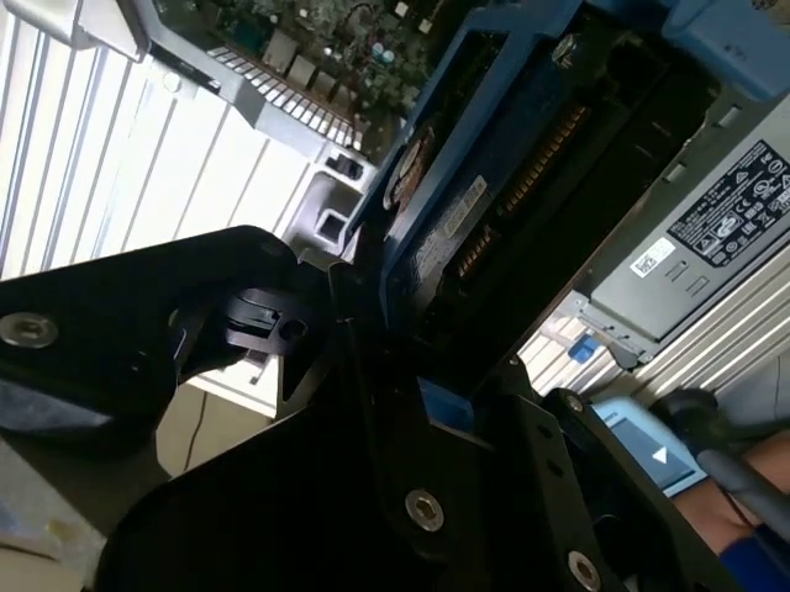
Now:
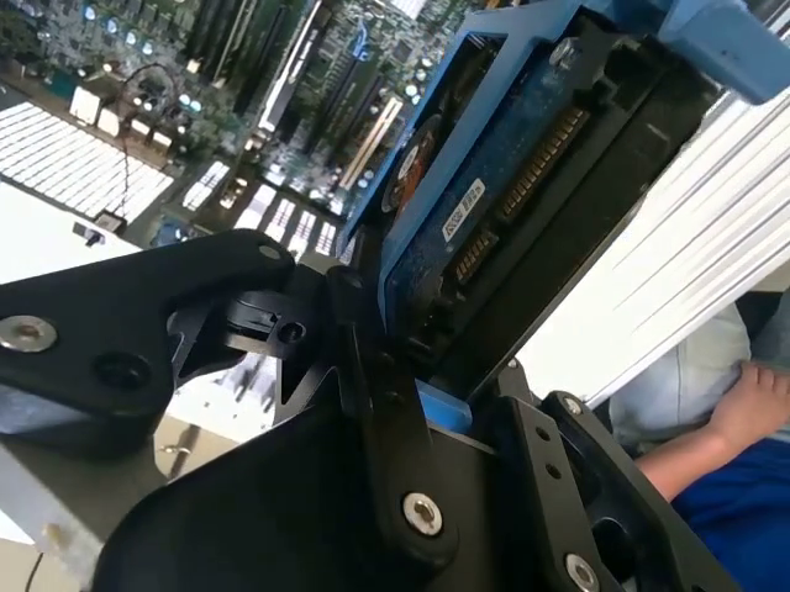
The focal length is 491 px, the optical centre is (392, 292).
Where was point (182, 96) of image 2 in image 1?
[377, 45]
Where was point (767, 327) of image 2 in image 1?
out of view
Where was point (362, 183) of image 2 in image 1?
hidden
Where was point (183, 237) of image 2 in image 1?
hidden
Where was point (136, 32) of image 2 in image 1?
out of view
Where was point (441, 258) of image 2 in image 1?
moved
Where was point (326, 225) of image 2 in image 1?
hidden
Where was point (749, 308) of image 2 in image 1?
out of view
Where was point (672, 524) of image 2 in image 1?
on the gripper
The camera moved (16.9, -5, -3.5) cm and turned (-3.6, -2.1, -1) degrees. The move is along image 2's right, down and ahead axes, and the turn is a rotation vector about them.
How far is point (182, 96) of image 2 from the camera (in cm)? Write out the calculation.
In image 1: (377, 45)
Lens distortion: small
With the camera's turn undone = (377, 45) rotated by (3.6, 2.1, 1) degrees = (400, 5)
Parallax in x = 400 - 182 = 218 px
Pixels from centre = 400 - 392 = 8 px
Depth = (focal length * move right - pixels from centre * move ahead) / parallax = (491 * 16.9 - 8 * (-3.5)) / 218 = (8297.9 - (-28)) / 218 = 8325.9 / 218 = 38.2 cm
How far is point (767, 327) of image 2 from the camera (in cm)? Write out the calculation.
In image 1: out of view, so can't triangulate
Depth by eye ≈ 88.8 cm
